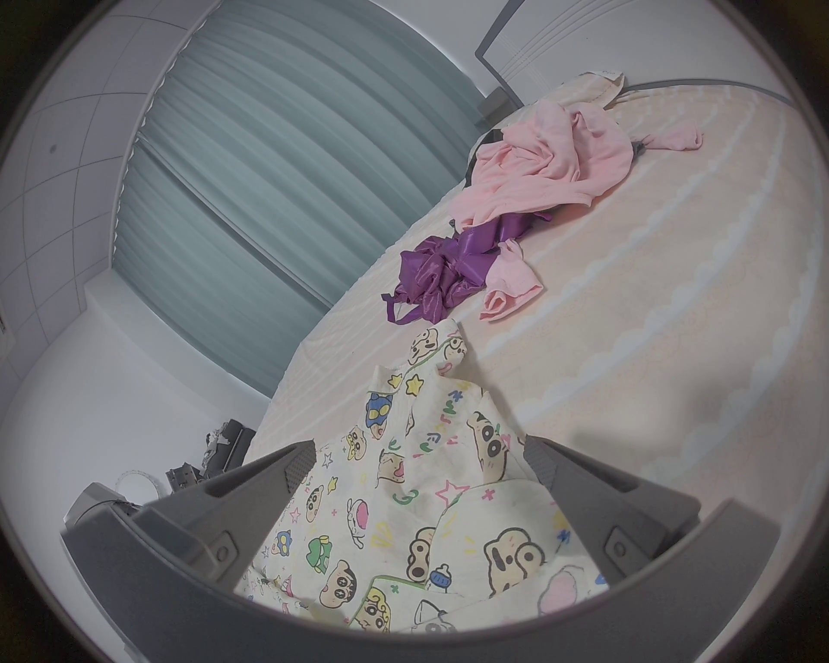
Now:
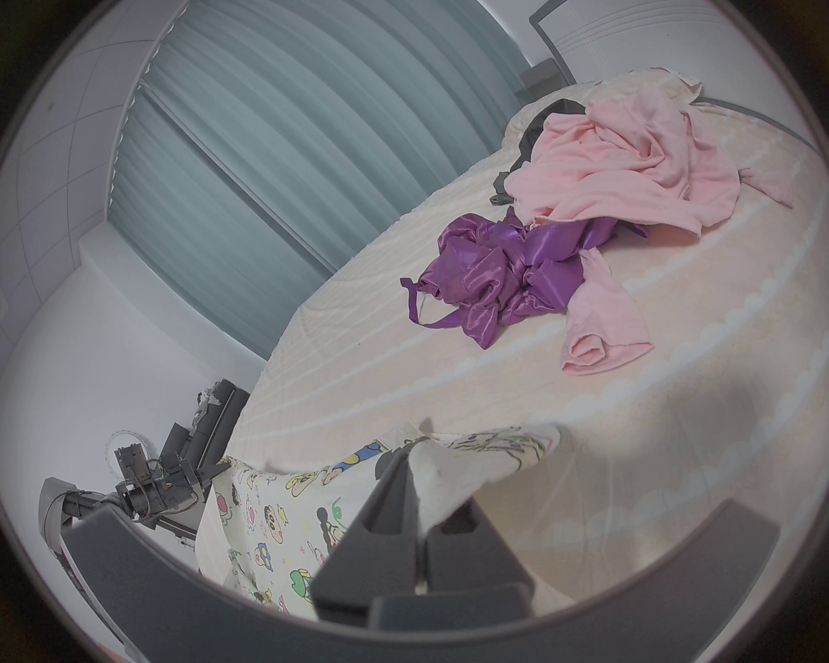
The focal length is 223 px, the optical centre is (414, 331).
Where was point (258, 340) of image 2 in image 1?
[263, 380]
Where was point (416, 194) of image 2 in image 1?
[397, 227]
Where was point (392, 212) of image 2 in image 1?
[378, 246]
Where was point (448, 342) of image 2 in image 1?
[414, 329]
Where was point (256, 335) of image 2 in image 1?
[260, 375]
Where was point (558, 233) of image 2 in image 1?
[477, 234]
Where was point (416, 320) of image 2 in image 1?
[393, 320]
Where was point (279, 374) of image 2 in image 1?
[286, 398]
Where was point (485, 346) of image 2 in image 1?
[435, 322]
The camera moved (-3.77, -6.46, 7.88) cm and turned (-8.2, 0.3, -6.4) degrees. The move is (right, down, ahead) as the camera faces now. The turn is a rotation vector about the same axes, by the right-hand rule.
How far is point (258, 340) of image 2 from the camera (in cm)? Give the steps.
Same point in image 1: (263, 380)
Lens distortion: too large to triangulate
Depth by eye ≈ 199.7 cm
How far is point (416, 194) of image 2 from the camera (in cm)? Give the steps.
Same point in image 1: (397, 227)
Lens distortion: too large to triangulate
Depth by eye ≈ 115.1 cm
